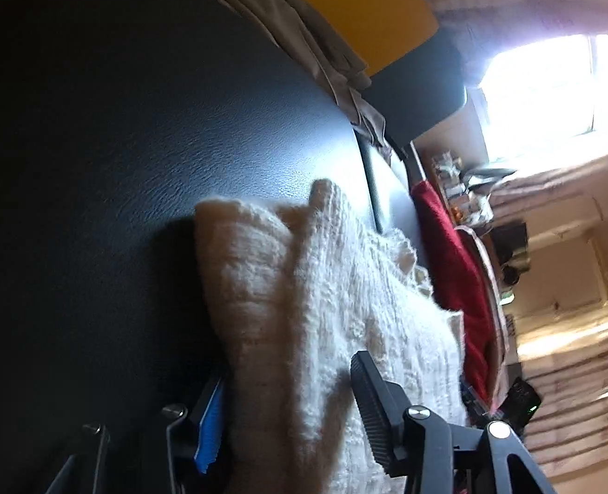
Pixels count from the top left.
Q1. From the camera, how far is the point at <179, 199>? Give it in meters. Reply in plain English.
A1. It's 0.117 meters away.

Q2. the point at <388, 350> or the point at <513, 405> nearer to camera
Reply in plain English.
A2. The closer one is the point at <388, 350>.

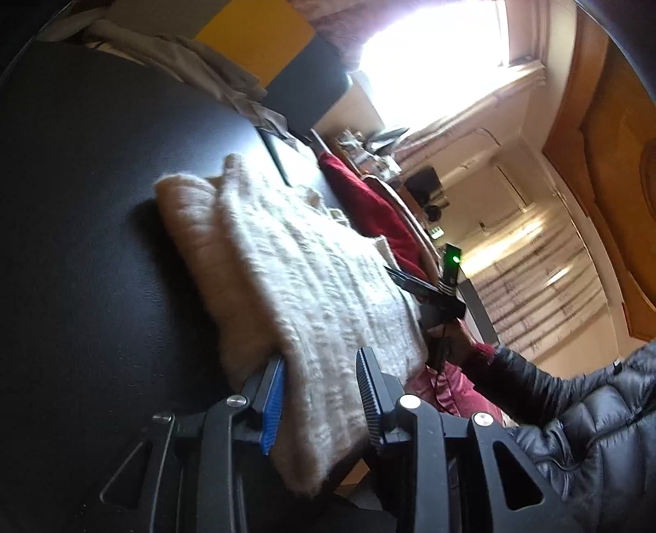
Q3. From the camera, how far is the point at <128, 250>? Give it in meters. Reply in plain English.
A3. It's 0.111 meters away.

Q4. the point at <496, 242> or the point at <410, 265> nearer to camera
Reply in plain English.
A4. The closer one is the point at <410, 265>.

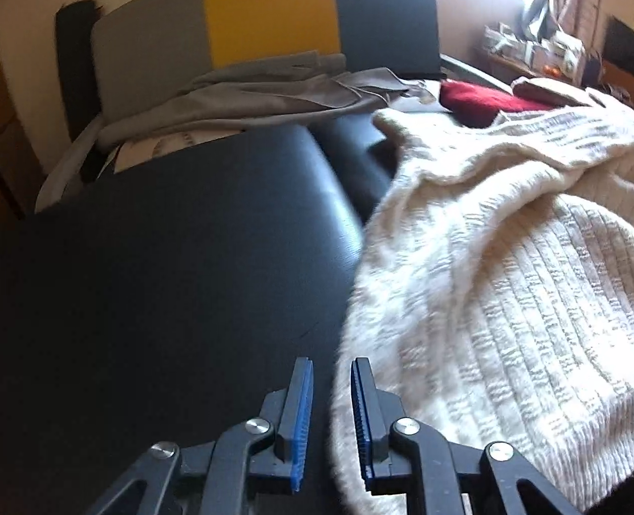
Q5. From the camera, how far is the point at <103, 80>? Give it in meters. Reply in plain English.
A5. It's 0.661 meters away.

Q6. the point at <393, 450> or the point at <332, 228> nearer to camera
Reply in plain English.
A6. The closer one is the point at <393, 450>.

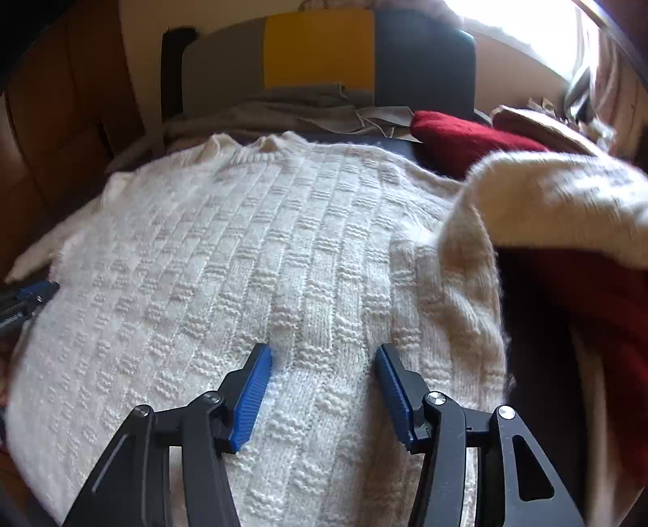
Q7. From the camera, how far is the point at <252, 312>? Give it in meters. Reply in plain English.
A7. It's 0.134 meters away.

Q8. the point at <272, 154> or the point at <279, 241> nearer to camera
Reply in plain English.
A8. The closer one is the point at <279, 241>.

